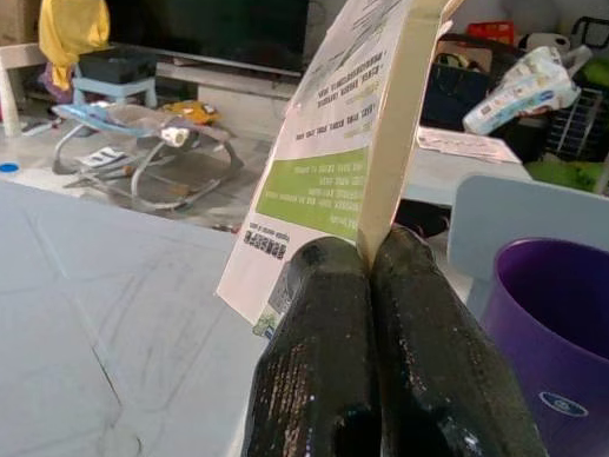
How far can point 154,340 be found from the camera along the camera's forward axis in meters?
0.28

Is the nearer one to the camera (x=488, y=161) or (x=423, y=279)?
(x=423, y=279)

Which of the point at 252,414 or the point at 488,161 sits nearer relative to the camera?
the point at 252,414

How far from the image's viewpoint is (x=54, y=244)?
0.34m

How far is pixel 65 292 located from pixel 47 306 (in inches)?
0.55

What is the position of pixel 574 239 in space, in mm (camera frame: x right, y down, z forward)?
(479, 20, 825)

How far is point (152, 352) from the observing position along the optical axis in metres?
0.27

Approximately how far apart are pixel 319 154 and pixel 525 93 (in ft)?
5.69

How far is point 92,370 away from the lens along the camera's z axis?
0.832 feet

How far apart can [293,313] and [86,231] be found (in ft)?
1.09

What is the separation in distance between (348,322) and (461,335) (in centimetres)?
1.5

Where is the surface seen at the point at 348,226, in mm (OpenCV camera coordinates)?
(9, 0, 97)

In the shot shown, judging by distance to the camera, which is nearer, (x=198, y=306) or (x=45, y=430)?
(x=45, y=430)

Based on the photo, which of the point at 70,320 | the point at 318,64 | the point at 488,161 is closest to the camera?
the point at 318,64

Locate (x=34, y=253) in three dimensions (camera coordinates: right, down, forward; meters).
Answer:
(-0.181, 0.017, 0.332)

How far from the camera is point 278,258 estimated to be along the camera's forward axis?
5.89 inches

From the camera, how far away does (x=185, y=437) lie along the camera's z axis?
22.5 cm

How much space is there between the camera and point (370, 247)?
9.0 centimetres

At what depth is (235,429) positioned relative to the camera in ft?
0.76

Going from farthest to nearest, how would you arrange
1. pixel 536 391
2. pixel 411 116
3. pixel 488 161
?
1. pixel 488 161
2. pixel 536 391
3. pixel 411 116

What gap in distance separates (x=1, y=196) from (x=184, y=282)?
0.18 meters

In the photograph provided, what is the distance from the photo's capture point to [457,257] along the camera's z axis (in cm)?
86.0

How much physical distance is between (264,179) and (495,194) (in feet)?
2.38
